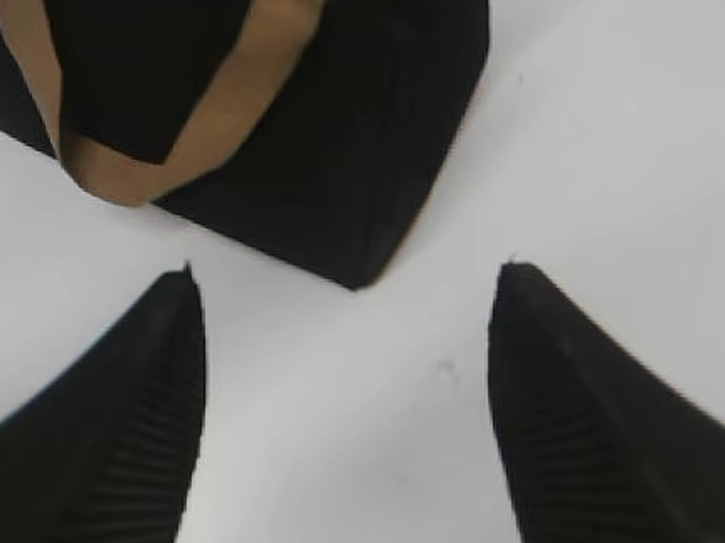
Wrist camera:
Measured left/right from the fingertips, the bag at (x=375, y=79) sits 14 millimetres right.
The forward offset of the bag at (x=375, y=79) from the gripper's fingertips along the tool axis is 228 millimetres.
